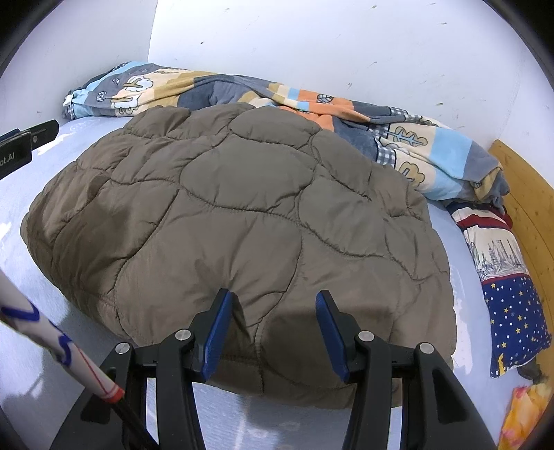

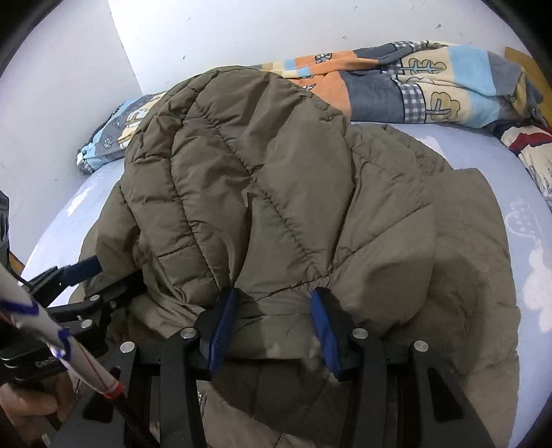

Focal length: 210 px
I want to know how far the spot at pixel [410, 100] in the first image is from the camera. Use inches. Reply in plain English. Roughly 25.6 in from the viewpoint.
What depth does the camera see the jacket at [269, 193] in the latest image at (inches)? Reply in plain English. I'd estimate 4.7 in.
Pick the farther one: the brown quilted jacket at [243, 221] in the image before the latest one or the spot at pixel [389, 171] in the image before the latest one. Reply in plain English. The spot at pixel [389, 171] in the image before the latest one is farther.
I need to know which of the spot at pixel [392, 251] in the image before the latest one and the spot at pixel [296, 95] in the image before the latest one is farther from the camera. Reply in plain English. The spot at pixel [296, 95] in the image before the latest one is further away.
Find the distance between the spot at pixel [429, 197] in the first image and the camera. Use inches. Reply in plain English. 19.4 in or so.
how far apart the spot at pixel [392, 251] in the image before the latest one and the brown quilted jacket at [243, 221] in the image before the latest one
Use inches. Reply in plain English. 5.4 in
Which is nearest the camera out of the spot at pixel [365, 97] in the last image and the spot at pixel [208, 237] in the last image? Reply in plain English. I'd say the spot at pixel [208, 237] in the last image.
